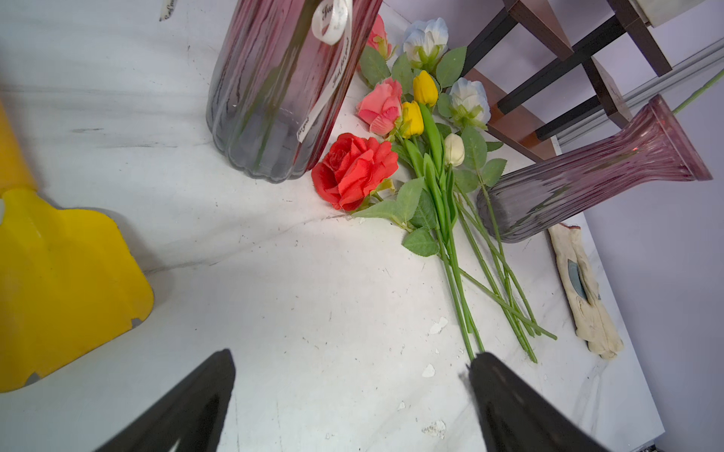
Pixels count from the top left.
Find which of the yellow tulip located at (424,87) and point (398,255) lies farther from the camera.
The yellow tulip located at (424,87).

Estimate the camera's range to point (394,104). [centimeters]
About 30.5 cm.

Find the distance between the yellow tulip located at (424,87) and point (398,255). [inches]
Roughly 9.2 in in a straight line.

